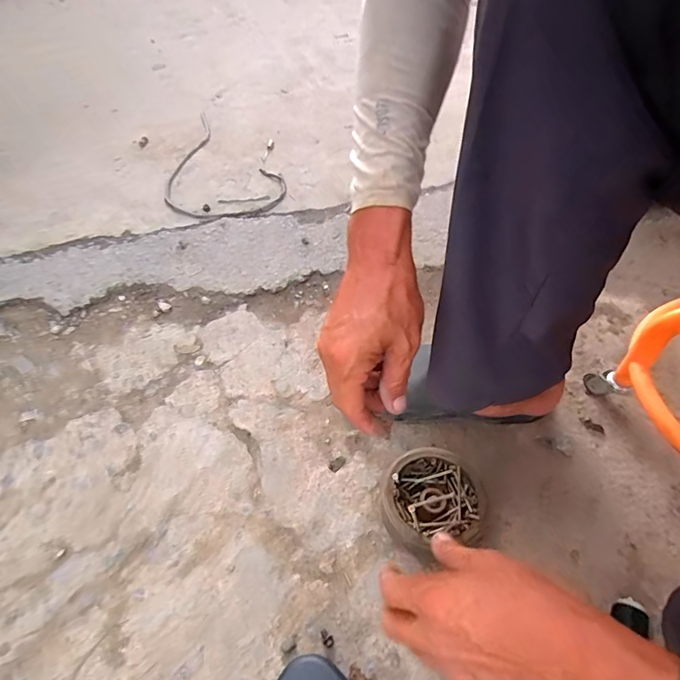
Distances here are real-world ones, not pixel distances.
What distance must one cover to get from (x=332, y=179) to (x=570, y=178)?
2.668 feet

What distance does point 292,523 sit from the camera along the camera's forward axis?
0.478 metres

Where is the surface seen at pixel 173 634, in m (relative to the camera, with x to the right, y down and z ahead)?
(-0.157, 0.279, 0.409)

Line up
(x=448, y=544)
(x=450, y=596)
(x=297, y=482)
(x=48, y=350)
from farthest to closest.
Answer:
1. (x=48, y=350)
2. (x=297, y=482)
3. (x=448, y=544)
4. (x=450, y=596)

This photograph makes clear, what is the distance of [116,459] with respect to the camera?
1.780 feet

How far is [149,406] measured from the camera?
0.604 meters

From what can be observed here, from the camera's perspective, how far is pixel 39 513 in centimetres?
50.1

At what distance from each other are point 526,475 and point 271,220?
2.197 ft

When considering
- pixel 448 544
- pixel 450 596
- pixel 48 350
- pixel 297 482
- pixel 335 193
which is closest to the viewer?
pixel 450 596

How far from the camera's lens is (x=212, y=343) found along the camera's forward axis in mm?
678

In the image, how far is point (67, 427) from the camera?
0.575 m

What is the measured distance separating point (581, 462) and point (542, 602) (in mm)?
305

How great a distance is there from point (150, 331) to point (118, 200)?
1.441 ft

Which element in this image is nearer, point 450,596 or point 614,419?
point 450,596

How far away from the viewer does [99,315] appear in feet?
2.406

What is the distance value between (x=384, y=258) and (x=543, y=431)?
36.3 cm

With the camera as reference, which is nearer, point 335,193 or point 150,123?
point 335,193

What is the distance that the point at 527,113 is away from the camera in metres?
0.244

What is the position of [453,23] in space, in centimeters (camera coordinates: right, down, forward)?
(8.4, -23.3, 31.8)

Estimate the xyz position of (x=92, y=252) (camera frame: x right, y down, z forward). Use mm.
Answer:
(-475, -168, 829)

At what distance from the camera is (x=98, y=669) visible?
1.288 feet

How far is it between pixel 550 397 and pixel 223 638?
1.430 feet

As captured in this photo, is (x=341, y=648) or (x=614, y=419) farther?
(x=614, y=419)
